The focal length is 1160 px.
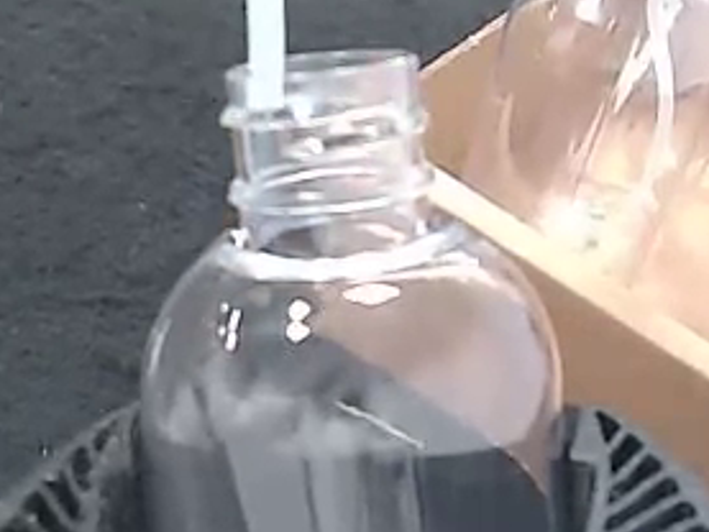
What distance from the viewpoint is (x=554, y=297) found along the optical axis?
0.724ft

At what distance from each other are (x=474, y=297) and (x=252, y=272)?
0.92 inches

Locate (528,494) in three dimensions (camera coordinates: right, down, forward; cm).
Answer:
(1.8, 2.4, 12.3)

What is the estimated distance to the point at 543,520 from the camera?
124 millimetres

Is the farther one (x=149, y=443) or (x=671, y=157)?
(x=671, y=157)

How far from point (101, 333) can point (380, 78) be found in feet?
0.484

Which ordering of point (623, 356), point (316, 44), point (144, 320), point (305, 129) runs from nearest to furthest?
point (305, 129) < point (623, 356) < point (144, 320) < point (316, 44)

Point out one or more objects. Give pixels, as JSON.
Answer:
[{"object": "clear bottle", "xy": [341, 410]}]

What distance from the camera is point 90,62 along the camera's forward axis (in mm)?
308

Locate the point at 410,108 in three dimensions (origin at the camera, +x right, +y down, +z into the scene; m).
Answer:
(0.006, -0.016, 0.120)

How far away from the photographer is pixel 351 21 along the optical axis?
0.335 m

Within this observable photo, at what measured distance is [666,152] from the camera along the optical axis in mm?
219

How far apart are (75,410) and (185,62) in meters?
0.116

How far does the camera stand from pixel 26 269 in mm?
258

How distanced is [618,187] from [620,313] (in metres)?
0.027

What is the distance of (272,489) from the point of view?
117 millimetres

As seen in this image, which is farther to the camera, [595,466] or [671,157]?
[671,157]

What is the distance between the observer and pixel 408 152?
119 millimetres
